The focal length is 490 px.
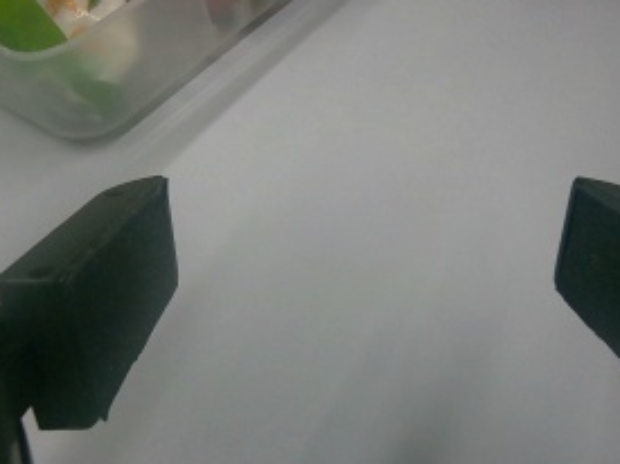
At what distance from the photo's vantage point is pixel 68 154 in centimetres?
22.0

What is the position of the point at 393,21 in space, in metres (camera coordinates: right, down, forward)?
(0.046, -0.116, 0.262)

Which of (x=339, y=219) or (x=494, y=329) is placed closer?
(x=494, y=329)

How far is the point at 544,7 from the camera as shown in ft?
0.843

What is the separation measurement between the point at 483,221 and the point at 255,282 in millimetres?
85

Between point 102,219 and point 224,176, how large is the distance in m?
0.119

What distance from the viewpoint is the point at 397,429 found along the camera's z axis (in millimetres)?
137

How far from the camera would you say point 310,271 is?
171mm

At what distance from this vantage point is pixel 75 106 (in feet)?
0.661

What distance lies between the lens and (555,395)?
138 mm

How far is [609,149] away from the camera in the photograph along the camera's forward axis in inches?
7.53

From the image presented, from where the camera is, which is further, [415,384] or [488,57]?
[488,57]

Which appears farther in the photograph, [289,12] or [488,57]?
[289,12]

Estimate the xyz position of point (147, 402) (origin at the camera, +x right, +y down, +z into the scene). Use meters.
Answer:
(-0.048, 0.051, 0.149)

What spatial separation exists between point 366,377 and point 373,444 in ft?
0.063

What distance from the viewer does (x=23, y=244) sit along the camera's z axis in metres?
0.191

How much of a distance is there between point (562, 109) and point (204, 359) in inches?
7.11

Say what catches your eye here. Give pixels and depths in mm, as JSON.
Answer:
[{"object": "tray", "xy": [140, 59], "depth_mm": 207}]
